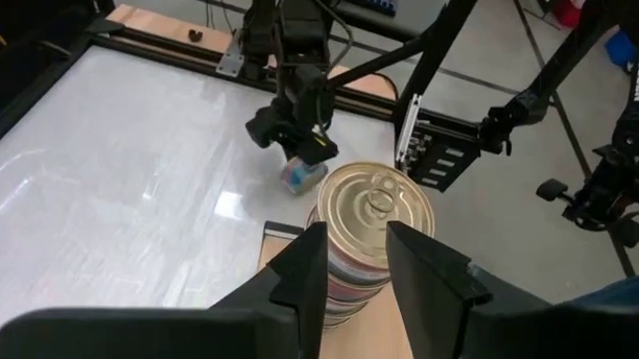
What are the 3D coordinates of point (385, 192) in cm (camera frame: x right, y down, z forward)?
(4.8, 0.9, 24.4)

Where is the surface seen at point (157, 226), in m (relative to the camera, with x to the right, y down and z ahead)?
(-0.267, 0.078, 0.558)

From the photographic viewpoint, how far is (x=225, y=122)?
71.7cm

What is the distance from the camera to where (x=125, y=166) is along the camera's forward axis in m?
0.608

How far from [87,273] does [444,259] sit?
571 mm

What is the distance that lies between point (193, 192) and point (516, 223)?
5.931 ft

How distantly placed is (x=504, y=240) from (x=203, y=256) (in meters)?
1.682

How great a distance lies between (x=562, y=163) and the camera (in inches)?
88.17

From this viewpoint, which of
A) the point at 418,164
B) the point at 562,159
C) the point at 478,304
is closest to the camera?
the point at 478,304

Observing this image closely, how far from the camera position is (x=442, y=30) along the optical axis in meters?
0.629

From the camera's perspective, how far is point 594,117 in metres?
2.672

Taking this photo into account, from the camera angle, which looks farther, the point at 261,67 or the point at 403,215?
the point at 261,67

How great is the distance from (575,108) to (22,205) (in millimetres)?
3395

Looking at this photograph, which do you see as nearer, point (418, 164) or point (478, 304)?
point (478, 304)

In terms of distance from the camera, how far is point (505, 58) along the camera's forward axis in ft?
9.473

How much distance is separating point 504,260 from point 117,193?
1.725m

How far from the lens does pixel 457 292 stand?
0.203ft

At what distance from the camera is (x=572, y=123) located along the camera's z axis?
2.550m

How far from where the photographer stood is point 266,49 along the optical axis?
0.742 meters

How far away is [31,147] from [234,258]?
407 millimetres

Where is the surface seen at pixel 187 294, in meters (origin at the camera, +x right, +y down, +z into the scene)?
(-0.199, 0.174, 0.508)

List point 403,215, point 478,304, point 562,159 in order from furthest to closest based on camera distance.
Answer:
point 562,159 > point 403,215 > point 478,304

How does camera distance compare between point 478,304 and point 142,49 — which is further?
point 142,49
